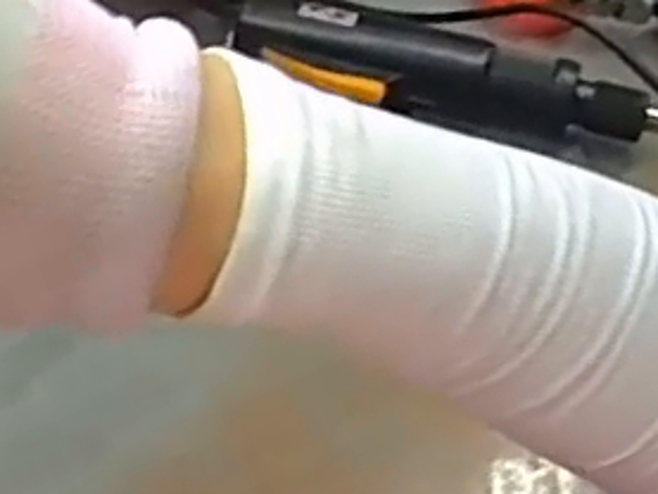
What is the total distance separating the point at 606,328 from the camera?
32.1cm

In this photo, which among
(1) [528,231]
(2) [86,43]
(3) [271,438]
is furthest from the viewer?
(3) [271,438]

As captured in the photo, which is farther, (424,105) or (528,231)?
(424,105)

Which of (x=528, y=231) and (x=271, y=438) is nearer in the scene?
(x=528, y=231)

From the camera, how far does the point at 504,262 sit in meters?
0.30

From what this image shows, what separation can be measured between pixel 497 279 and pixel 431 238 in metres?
0.02

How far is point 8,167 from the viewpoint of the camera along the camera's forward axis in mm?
228

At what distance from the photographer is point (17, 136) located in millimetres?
227

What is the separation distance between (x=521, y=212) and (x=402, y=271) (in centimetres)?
3.8

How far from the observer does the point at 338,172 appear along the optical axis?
27.1 centimetres

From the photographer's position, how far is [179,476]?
1.752ft

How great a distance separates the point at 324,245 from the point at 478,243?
0.04m

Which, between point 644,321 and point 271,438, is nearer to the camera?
point 644,321

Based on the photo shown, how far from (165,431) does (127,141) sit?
1.045ft

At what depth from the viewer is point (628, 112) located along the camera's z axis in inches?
25.63

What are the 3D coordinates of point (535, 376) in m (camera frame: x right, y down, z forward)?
(0.049, 0.031, 0.317)

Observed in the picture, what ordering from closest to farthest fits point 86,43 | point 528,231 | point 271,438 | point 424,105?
point 86,43, point 528,231, point 271,438, point 424,105

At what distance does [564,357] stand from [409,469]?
236 millimetres

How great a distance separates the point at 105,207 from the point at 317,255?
0.161ft

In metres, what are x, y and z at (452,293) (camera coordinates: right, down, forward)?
(0.027, 0.010, 0.292)

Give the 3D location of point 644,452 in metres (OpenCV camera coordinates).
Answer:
(0.081, 0.053, 0.342)

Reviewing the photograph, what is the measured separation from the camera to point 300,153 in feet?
0.88

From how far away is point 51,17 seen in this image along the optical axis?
0.24 metres
